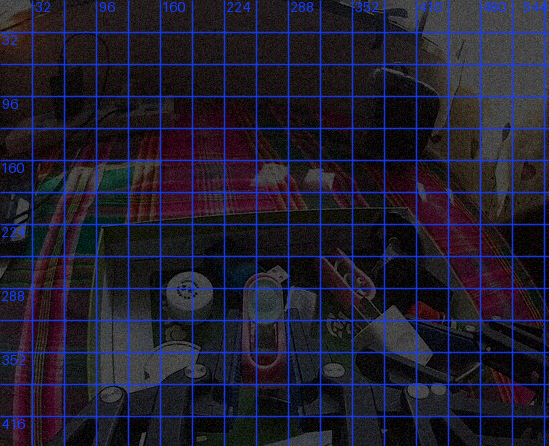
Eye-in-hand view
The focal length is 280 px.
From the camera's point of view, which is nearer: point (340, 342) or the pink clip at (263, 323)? Weighing point (340, 342) against the pink clip at (263, 323) for camera distance, the nearer is the pink clip at (263, 323).
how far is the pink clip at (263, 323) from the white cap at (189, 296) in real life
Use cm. A straight line from the white cap at (189, 296) to the pink clip at (263, 323) would be 5.7 cm long.
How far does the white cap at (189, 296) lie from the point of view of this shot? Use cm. The white cap at (189, 296) sits 14.3 cm from the camera.
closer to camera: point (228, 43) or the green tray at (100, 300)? Comparing point (228, 43) with the green tray at (100, 300), the nearer to the camera is the green tray at (100, 300).
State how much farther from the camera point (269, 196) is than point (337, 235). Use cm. Relative to the camera, point (269, 196) is deeper than point (337, 235) by 4.2 cm.
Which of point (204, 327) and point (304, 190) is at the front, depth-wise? Between point (204, 327) and point (304, 190), the one that comes first in depth is point (204, 327).
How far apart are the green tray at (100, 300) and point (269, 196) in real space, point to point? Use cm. From the green tray at (100, 300) to point (269, 196) it is 17.4 cm.
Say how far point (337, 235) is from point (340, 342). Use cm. As the crow flies, point (337, 235) to point (340, 342) is 8.6 cm.
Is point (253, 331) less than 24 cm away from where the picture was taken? Yes.
